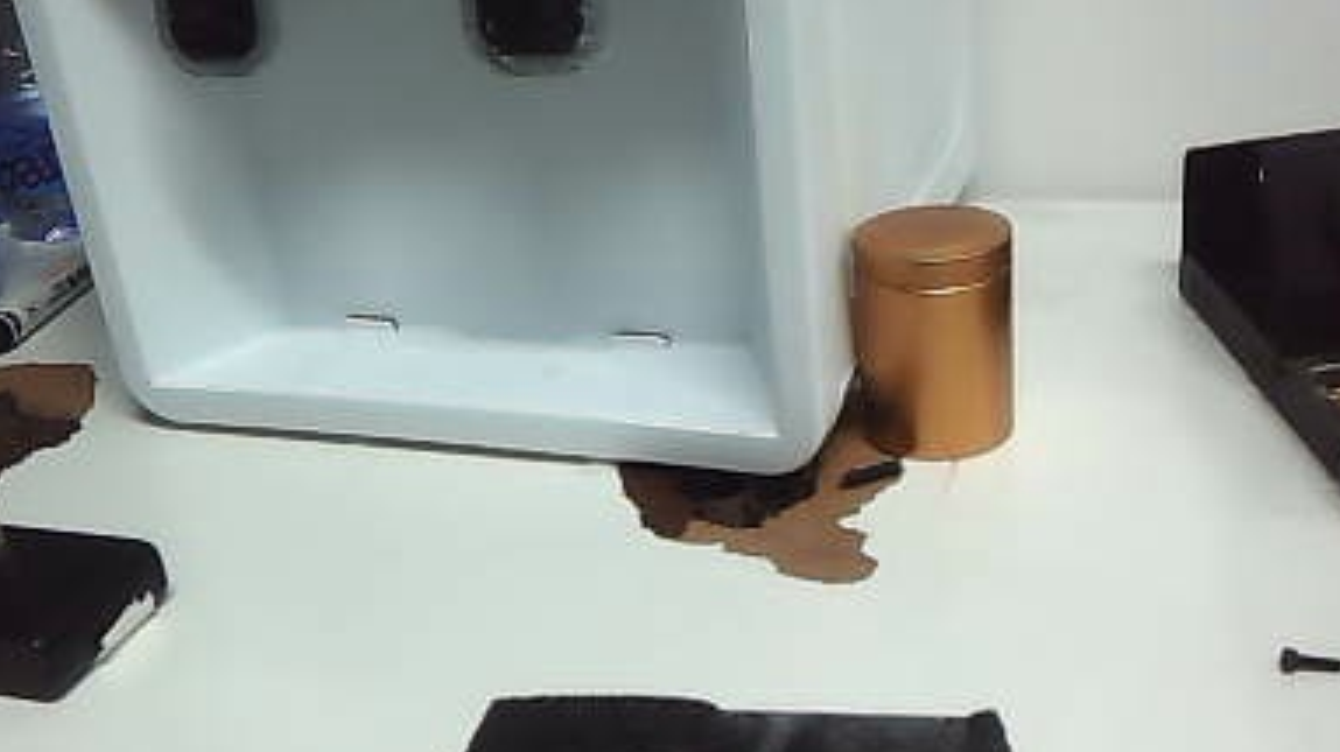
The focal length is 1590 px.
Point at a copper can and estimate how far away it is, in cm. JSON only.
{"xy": [928, 295], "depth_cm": 45.2}
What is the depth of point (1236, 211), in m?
0.507
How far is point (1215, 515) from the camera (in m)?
0.427
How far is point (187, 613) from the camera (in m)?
0.443
